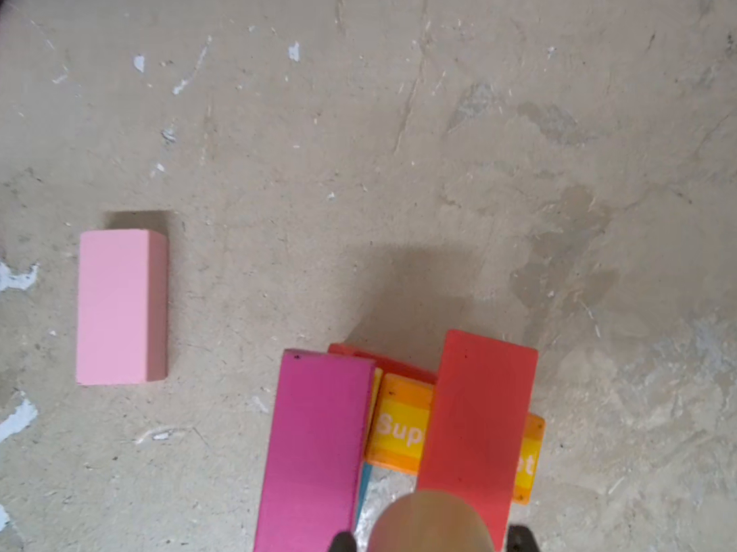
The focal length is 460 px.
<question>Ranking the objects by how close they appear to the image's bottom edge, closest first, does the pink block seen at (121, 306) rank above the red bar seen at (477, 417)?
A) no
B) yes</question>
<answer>A) no</answer>
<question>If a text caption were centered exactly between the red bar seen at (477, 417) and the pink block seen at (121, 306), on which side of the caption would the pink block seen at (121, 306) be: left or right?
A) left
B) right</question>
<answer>A) left</answer>
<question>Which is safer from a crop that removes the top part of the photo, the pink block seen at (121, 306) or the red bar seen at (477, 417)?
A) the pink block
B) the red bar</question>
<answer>B) the red bar</answer>
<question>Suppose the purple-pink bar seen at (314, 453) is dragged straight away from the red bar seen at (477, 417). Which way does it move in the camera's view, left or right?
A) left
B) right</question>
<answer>A) left</answer>
